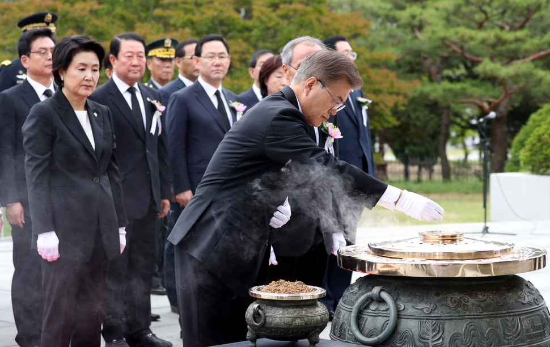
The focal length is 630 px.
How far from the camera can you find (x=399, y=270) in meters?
2.36

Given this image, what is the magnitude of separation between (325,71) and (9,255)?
20.9 feet

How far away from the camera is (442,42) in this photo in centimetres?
1936

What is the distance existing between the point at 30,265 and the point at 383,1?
19.1m

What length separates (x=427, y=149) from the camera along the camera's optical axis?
2598 cm

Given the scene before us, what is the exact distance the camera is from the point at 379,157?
17.7m

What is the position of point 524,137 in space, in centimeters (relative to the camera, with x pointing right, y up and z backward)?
(551, 80, -1395)

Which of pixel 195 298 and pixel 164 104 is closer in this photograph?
pixel 195 298

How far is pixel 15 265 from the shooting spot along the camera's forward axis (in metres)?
3.92

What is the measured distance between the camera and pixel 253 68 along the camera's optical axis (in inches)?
247

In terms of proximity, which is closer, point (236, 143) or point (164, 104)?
point (236, 143)

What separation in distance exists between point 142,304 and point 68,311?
0.82 meters

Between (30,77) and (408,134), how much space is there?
2150 centimetres

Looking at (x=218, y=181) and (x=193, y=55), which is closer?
(x=218, y=181)

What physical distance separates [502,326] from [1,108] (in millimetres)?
3186

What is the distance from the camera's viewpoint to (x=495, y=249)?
246 centimetres

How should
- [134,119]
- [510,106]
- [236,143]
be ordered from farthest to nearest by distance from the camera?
[510,106] → [134,119] → [236,143]

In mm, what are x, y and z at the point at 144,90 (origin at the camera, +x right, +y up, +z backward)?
(-942, 601, -4562)

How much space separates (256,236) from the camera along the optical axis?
8.54ft

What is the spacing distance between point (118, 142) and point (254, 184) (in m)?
1.99

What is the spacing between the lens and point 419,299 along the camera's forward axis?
2424 mm

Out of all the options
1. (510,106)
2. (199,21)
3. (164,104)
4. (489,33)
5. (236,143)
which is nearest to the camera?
(236,143)

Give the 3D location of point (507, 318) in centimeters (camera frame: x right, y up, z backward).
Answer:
(89, -55, -240)
